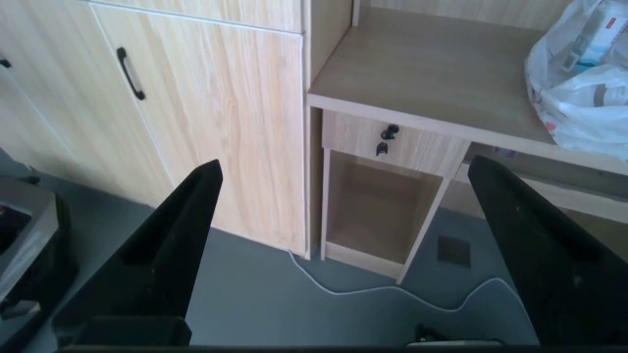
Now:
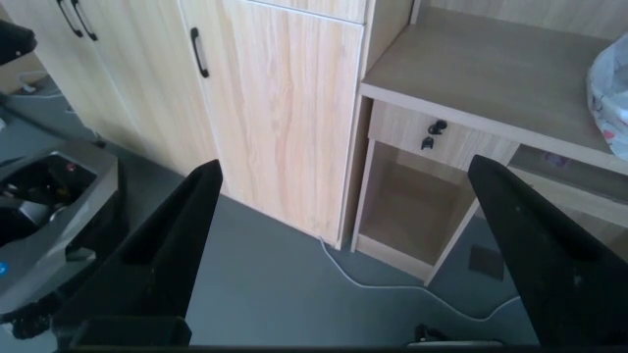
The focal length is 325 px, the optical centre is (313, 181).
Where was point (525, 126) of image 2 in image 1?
[473, 124]
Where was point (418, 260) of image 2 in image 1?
[389, 260]
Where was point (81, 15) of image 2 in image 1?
out of view
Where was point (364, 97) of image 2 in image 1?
[313, 108]
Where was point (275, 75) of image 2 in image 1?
[216, 92]
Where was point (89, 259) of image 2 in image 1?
[32, 312]
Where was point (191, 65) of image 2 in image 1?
[124, 87]
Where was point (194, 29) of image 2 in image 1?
[121, 49]
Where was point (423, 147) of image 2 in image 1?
[378, 153]
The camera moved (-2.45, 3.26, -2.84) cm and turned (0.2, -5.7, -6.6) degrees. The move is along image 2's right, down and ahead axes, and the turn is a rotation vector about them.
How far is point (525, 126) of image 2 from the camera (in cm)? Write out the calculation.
In image 1: (473, 124)
Lens distortion: small
With the camera's turn undone = (473, 124) rotated by (-0.2, 5.7, 6.6) degrees = (521, 144)
Parallax in y = 144 − 126 = 18 px
Pixels from centre = 144 − 181 = -37 px
Depth = (focal length × move down − pixels from centre × move ahead) / parallax = (325 × 3.26 − (-37) × (-2.84)) / 18 = (1059.5 − 105.08) / 18 = 954.42 / 18 = 53.0 cm
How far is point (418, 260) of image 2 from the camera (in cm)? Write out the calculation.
In image 1: (389, 260)
Lens distortion: small
With the camera's turn undone = (389, 260) rotated by (-0.2, 5.7, 6.6) degrees = (414, 274)
Parallax in y = 274 − 260 = 14 px
Pixels from centre = 274 − 181 = 93 px
Depth = (focal length × move down − pixels from centre × move ahead) / parallax = (325 × 3.26 − 93 × (-2.84)) / 14 = (1059.5 − (-264.12)) / 14 = 1323.62 / 14 = 94.5 cm
